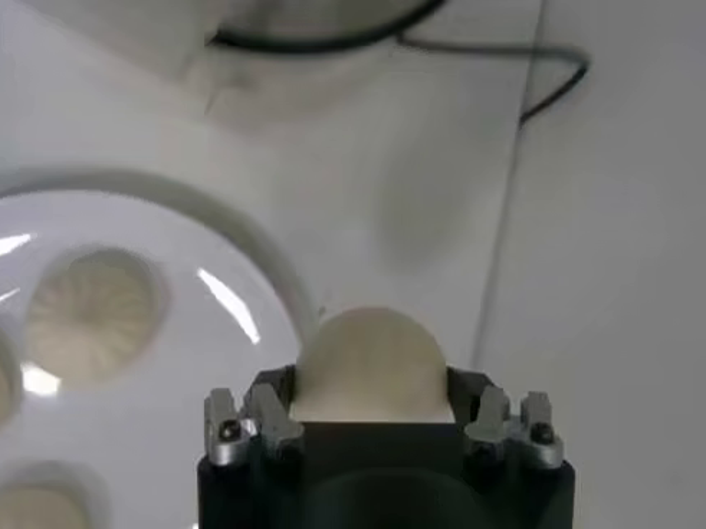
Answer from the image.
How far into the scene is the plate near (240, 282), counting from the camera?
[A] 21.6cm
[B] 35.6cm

B

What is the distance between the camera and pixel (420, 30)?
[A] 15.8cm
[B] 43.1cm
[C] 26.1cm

B

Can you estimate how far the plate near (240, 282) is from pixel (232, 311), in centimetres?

2.3cm

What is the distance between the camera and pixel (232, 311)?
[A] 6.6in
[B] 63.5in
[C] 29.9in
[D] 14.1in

D

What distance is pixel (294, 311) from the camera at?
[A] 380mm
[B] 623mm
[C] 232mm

A

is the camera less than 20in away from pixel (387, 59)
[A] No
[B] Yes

B

